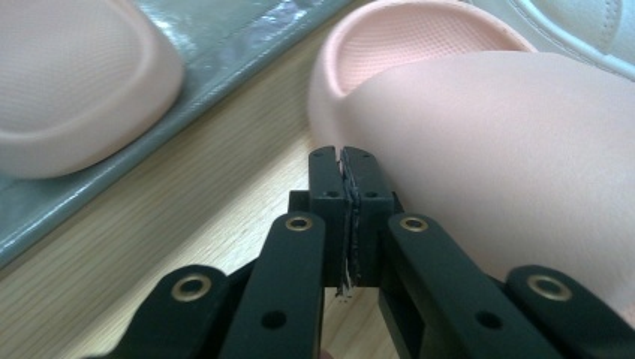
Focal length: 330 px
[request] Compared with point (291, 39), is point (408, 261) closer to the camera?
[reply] yes
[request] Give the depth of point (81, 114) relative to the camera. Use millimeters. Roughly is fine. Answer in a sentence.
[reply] The camera is 118 mm from point (81, 114).
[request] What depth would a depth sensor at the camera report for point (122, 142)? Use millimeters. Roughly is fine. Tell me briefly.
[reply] Close to 129 mm.
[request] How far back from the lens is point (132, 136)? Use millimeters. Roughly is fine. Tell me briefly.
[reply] About 131 mm from the camera.
